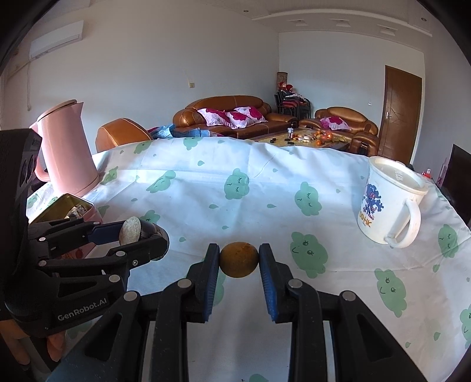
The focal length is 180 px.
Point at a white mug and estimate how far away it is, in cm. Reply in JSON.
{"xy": [386, 222], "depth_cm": 16.8}
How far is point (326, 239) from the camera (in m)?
0.20
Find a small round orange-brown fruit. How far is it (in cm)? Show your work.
Pixel: (239, 256)
Opposite edges: (239, 241), (239, 277)
Span in the image = 277 - 241 = 36 px
True span ≈ 2.4 cm
Depth = focal length · true span / span in the image = 180 · 2.4 / 36 = 12.0 cm
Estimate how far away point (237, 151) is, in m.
0.33
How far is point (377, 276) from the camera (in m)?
0.15
